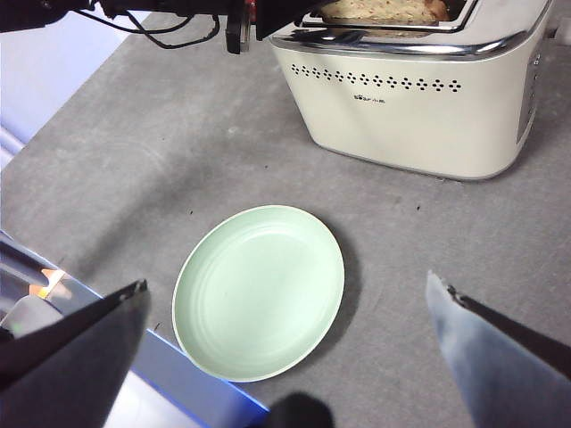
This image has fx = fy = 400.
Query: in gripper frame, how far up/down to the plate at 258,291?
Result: Go 17.1cm down.
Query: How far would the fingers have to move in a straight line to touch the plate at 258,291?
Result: I'd put it at 32.2cm.
